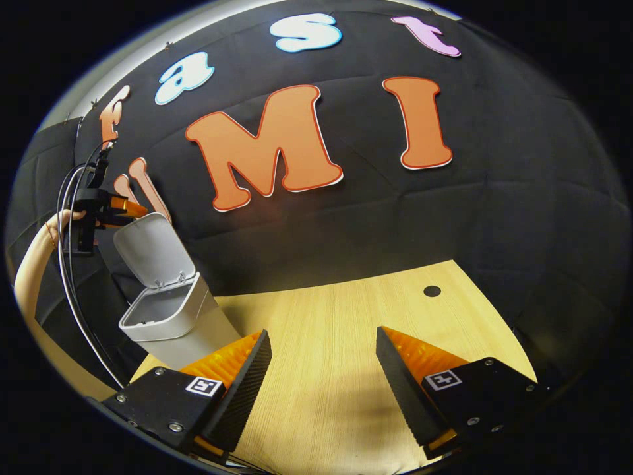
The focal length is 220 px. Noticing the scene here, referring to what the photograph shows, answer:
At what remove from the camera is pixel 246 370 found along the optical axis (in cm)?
8.6

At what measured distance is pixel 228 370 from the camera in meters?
0.083

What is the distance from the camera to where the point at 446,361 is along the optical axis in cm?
7.9

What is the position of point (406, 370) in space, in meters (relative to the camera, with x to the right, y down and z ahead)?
(0.045, 0.074, 0.080)

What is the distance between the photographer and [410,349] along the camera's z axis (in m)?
0.099

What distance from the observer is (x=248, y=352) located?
10.6 cm

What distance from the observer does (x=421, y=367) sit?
79 millimetres

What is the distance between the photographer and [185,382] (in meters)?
0.057

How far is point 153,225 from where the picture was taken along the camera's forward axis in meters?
0.407

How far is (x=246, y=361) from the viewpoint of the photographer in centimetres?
9.5
